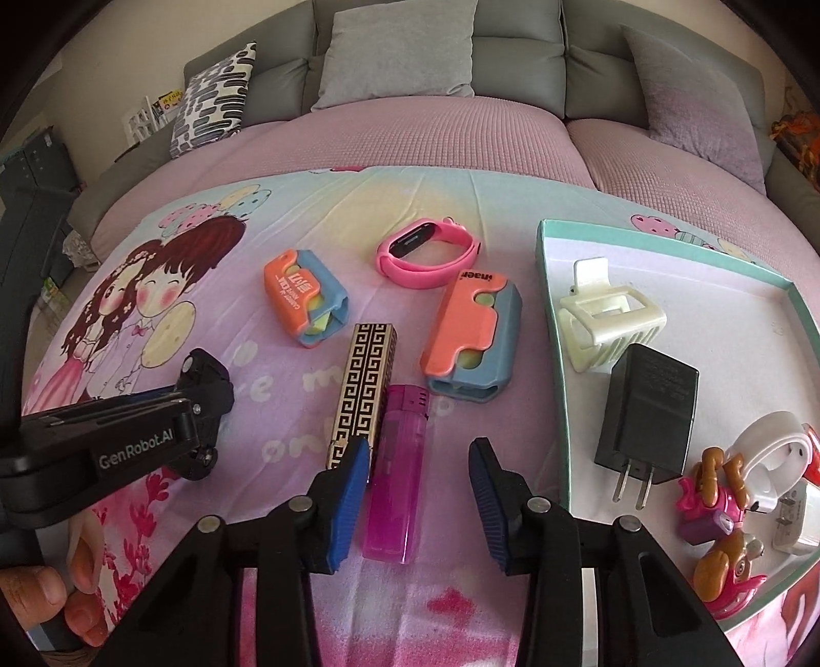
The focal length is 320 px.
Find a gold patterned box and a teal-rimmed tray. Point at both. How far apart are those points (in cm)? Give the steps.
Gold patterned box: pixel (363, 390), depth ≈ 14.4 cm
Teal-rimmed tray: pixel (551, 318), depth ≈ 13.7 cm
Gap across the image ≈ 9.3 cm
Depth gap = 14.4 − 13.7 = 0.7 cm
Distance = √(gap across the image² + depth gap²) = √(9.3² + 0.7²) = 9.3 cm
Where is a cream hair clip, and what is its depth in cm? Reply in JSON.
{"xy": [610, 322], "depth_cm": 12.2}
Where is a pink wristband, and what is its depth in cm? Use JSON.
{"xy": [426, 251], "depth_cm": 20.8}
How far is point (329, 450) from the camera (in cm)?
13.2
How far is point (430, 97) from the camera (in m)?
0.509
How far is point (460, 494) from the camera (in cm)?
12.4
